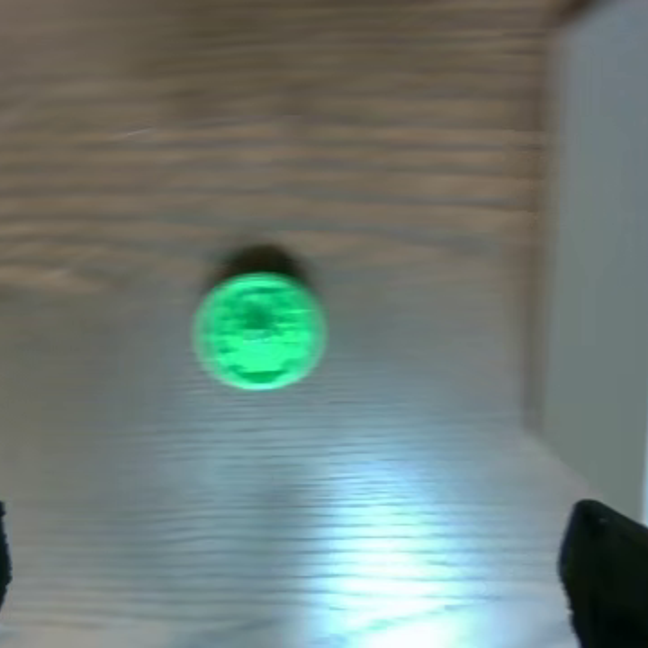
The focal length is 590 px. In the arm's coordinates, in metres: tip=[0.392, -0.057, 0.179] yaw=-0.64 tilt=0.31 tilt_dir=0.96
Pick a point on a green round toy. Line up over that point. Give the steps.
Green round toy: pixel (261, 332)
Going straight down, the gripper lands at: (278, 349)
Offset right in the image ≈ -0.007 m
Offset up in the image ≈ 0.007 m
Image right, in the arm's axes = (cos(yaw), sin(yaw)) = (cos(-0.64), sin(-0.64)) = (0.802, -0.597)
Image up, in the arm's axes = (-sin(yaw), cos(yaw)) = (0.597, 0.802)
Move = offset right × image right + offset up × image up = -0.007 × (0.802, -0.597) + 0.007 × (0.597, 0.802) = (-0.001, 0.010) m
Target = tip + move = (0.392, -0.057) + (-0.001, 0.010) = (0.391, -0.047) m
Length of the move = √((-0.001)² + 0.010²) = 0.010 m
Lined up before the move (within 0.02 m)? 0.010 < 0.02, so yes
